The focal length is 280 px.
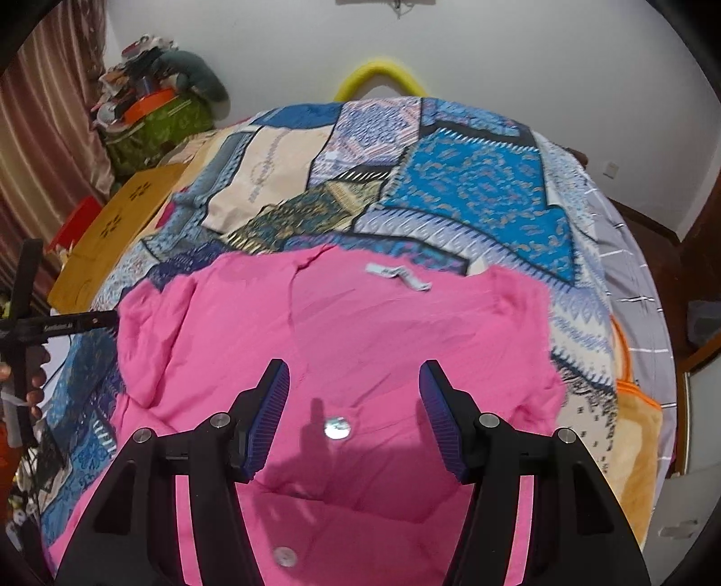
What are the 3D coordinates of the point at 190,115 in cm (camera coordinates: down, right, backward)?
(-100.8, -88.7, -108.7)

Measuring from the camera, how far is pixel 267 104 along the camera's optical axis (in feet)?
3.860

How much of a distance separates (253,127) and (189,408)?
1.895 ft

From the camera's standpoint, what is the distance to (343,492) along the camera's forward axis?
5.50 inches

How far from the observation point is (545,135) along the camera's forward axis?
0.921 meters

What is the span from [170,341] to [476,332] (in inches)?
10.08

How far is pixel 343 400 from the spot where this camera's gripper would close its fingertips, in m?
0.048

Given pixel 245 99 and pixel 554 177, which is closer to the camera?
pixel 554 177

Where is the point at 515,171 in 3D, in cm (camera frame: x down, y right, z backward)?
(-20.4, 25.9, -35.3)

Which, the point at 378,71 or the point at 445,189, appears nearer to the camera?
the point at 445,189

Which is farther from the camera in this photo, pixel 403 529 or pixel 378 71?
pixel 378 71

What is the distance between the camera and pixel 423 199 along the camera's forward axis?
0.298 meters

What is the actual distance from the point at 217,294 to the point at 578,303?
0.377 m

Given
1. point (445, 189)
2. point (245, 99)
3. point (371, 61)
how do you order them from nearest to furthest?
point (445, 189) → point (371, 61) → point (245, 99)

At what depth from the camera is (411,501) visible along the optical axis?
0.135 metres

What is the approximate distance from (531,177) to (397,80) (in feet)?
3.306

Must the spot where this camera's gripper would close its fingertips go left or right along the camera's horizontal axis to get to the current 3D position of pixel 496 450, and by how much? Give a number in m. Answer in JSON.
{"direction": "right", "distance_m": 0.037}

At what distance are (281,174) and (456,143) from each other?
1.010 ft

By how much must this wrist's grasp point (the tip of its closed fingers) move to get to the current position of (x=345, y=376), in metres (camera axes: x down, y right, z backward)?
(0.014, -0.006, -0.048)

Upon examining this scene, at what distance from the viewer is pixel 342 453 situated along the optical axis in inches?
6.05

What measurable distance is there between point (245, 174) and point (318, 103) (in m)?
0.289

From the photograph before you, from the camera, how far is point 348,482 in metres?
0.143

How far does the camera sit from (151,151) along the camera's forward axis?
1009 mm

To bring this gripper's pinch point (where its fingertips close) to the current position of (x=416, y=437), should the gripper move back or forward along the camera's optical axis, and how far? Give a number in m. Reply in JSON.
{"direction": "forward", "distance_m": 0.028}

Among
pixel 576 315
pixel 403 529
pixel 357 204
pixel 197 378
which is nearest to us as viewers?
pixel 403 529

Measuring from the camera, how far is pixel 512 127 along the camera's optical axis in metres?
0.384

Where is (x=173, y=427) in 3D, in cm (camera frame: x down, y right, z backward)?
(9.7, -13.6, -16.3)
